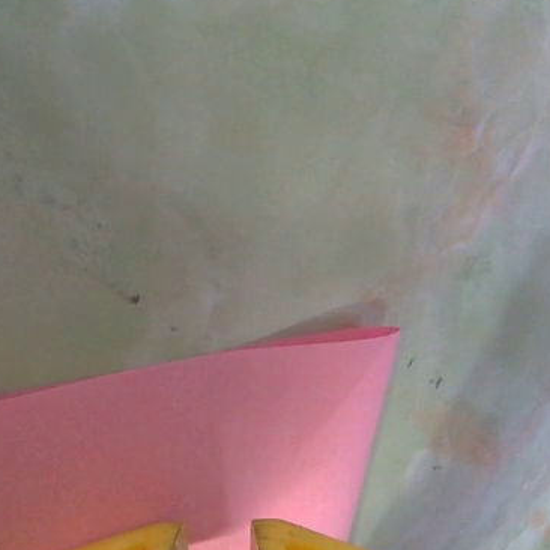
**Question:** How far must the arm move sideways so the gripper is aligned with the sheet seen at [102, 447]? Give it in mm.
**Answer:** 15 mm left

